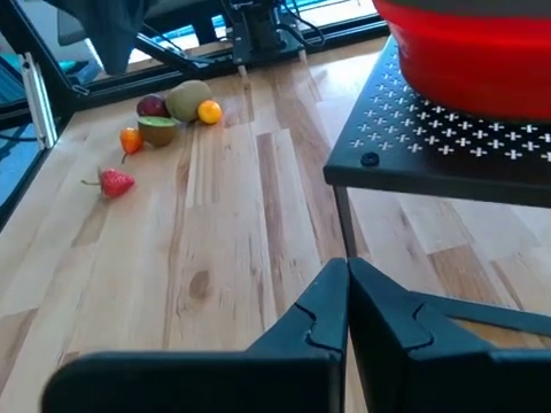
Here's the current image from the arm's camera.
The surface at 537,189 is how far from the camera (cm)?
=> The depth is 15.4 centimetres.
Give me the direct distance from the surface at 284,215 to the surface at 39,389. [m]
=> They're about 0.242 metres apart.
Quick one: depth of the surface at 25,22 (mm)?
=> It's roughly 592 millimetres from the lens.
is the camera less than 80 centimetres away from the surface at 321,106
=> yes
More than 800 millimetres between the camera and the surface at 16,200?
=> no
